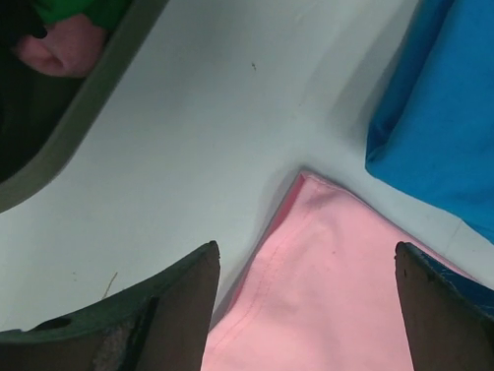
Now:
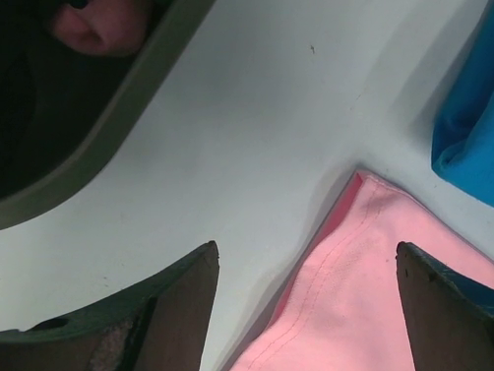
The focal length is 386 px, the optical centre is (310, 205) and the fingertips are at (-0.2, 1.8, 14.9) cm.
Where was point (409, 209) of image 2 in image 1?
[350, 205]
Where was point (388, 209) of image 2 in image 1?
[329, 205]
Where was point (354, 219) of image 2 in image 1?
[298, 215]
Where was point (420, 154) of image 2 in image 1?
[356, 155]
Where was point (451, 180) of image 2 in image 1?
[379, 177]
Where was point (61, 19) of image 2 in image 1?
[25, 47]
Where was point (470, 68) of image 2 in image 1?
[396, 79]
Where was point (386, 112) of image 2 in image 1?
[324, 119]
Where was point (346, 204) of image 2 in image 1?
[290, 202]
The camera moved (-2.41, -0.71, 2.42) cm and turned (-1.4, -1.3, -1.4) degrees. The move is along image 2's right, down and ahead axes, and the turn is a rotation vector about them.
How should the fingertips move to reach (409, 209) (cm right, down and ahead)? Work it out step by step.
Match in image 1: (350, 205)
Lens distortion: small
Without the rotation = (350, 205) rotated by (1.4, 1.3, 1.4) degrees = (359, 197)
Shift in x = 359 - 409 = -50 px
Pixels from centre = 359 - 310 = 49 px
Depth = (focal length · move right - pixels from centre · move ahead) / shift = (386 · (-2.41) - 49 · 2.42) / (-50) = (-930.26 - 118.58) / (-50) = -1048.84 / (-50) = 21.0 cm
Right of the camera = (x - centre x) · depth / focal length = (409 - 310) · 21.0 / 386 = 5.4 cm
Down from the camera = (y - centre y) · depth / focal length = (209 - 205) · 21.0 / 386 = 0.2 cm
Offset = (right, down, depth) - fingertips = (5.4, 0.2, 21.0) - (-0.2, 1.8, 14.9) = (5.6, -1.6, 6.1) cm
Between the fingers? no
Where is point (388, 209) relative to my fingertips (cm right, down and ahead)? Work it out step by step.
Match in image 1: (329, 205)
Lens distortion: small
Without the rotation = (329, 205) rotated by (1.4, 1.3, 1.4) degrees = (338, 196)
Shift in x = 338 - 388 = -50 px
Pixels from centre = 338 - 310 = 28 px
Depth = (focal length · move right - pixels from centre · move ahead) / shift = (386 · (-2.41) - 28 · 2.42) / (-50) = (-930.26 - 67.76) / (-50) = -998.02 / (-50) = 20.0 cm
Right of the camera = (x - centre x) · depth / focal length = (388 - 310) · 20.0 / 386 = 4.0 cm
Down from the camera = (y - centre y) · depth / focal length = (209 - 205) · 20.0 / 386 = 0.2 cm
Offset = (right, down, depth) - fingertips = (4.0, 0.2, 20.0) - (-0.2, 1.8, 14.9) = (4.2, -1.6, 5.1) cm
Between the fingers? no
